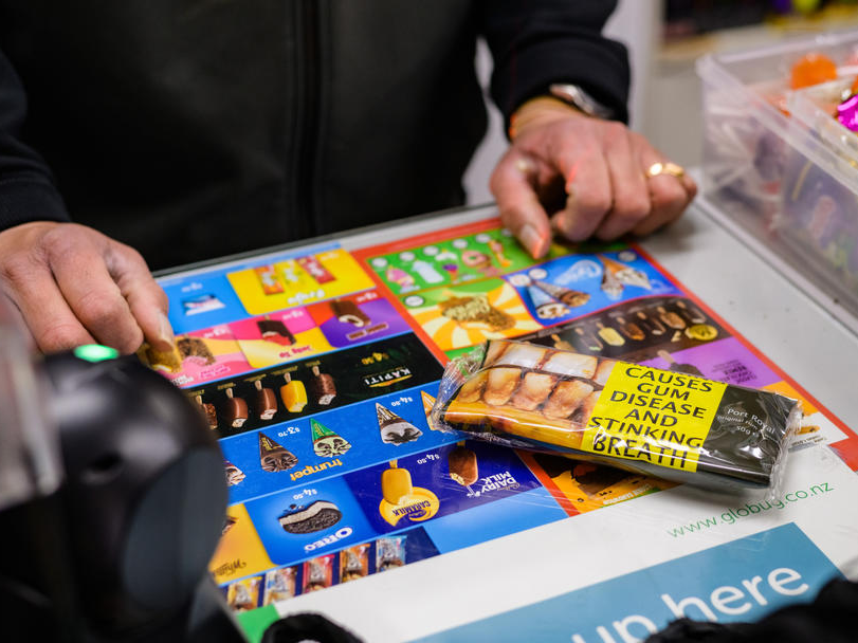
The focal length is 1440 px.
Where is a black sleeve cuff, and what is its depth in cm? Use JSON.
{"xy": [564, 69], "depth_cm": 107.4}
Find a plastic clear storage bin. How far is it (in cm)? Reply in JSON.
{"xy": [850, 205], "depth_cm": 90.6}
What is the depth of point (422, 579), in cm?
73.2
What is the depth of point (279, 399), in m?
0.832
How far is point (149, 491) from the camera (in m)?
0.612
